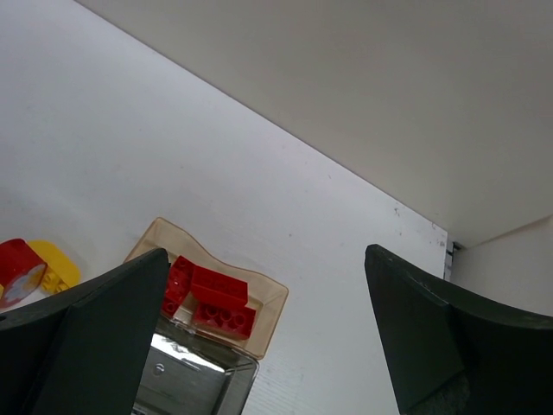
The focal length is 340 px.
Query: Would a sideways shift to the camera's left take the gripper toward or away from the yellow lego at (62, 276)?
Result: Toward.
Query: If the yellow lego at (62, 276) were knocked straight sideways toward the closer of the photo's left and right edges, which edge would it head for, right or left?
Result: Left.
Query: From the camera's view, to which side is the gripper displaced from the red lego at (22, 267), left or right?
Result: Right.
